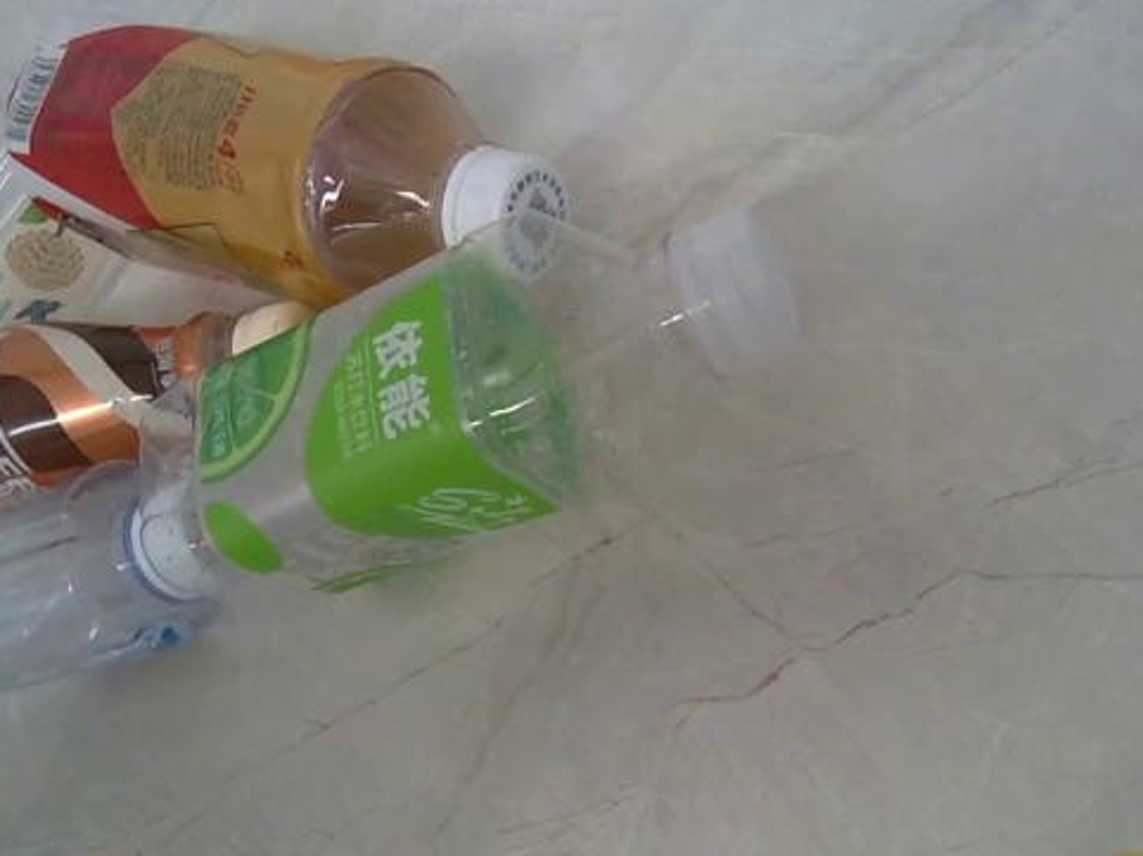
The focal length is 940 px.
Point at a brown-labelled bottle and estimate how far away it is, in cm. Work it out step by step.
Location: (295, 174)
Edges: (269, 287), (303, 55)
Size in pixels = sqrt((303 - 269)^2 + (287 - 55)^2) = 234 px
Physical size ≈ 5.8 cm
Depth = focal length * physical size / size in pixels = 940 * 5.8 / 234 = 23.3 cm
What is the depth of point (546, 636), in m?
0.232
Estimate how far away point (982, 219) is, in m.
0.210
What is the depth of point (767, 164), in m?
0.238
